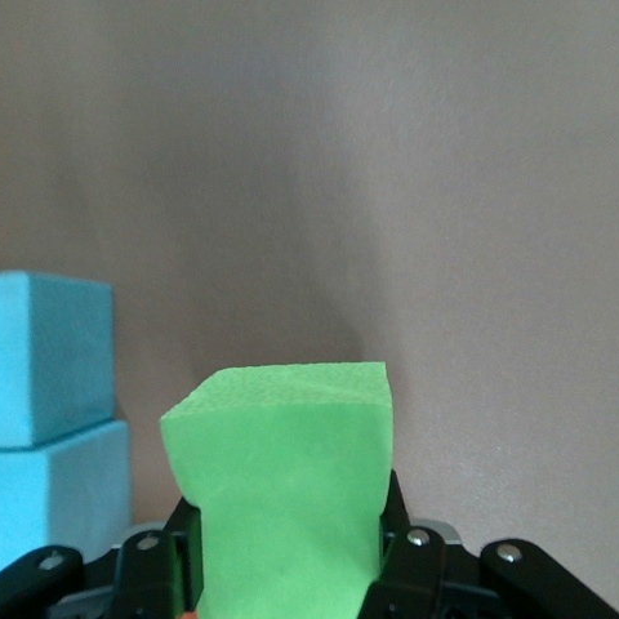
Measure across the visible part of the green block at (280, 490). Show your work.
True span ≈ 5.3 cm
Opposite edges: (182, 490), (386, 490)
Apparent span = 386 - 182 = 204 px
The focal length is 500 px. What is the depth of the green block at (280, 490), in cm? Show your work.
Distance from the camera = focal length × true span / apparent span = 500 × 5.3 / 204 = 13.0 cm
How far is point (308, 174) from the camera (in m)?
0.222
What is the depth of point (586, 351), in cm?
21.1
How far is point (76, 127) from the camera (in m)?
0.229
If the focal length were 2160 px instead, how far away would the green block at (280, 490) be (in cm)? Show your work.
Distance from the camera = focal length × true span / apparent span = 2160 × 5.3 / 204 = 56.1 cm
